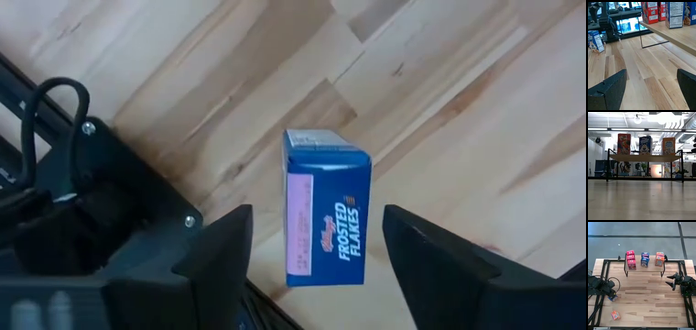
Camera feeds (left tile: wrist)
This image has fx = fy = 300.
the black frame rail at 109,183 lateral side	left
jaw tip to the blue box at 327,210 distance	3.7 centimeters
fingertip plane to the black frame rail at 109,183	12.0 centimeters
